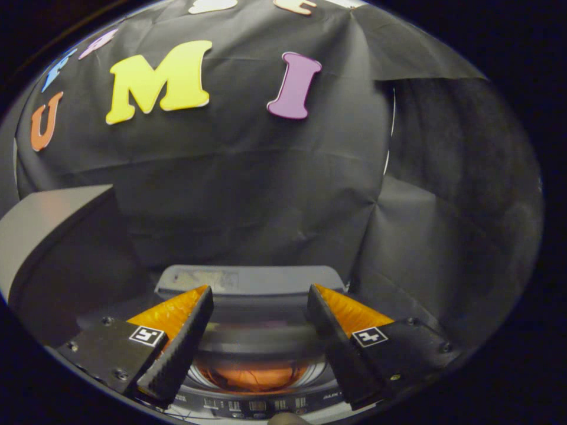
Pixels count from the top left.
Looking through the camera, pixel 238,95 is about 455mm away.
Looking through the camera, the washing machine at 254,280 is about 296mm away.
Looking through the camera, pixel 282,122 is about 549mm away.
